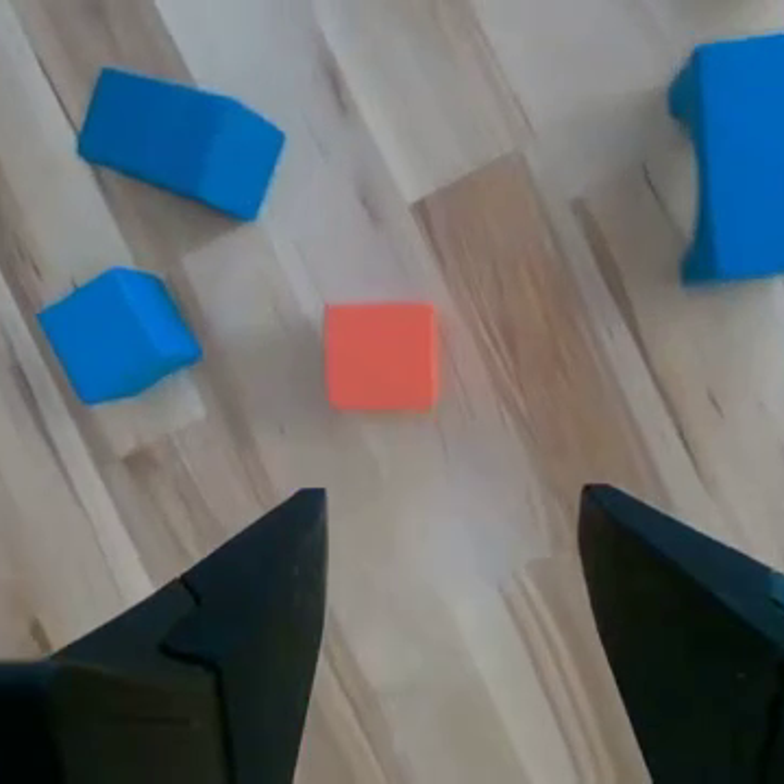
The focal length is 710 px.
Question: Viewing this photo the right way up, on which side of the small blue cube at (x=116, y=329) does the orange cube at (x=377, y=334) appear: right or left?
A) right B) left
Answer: A)

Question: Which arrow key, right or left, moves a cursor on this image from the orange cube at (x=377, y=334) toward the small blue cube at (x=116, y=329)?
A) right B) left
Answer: B)

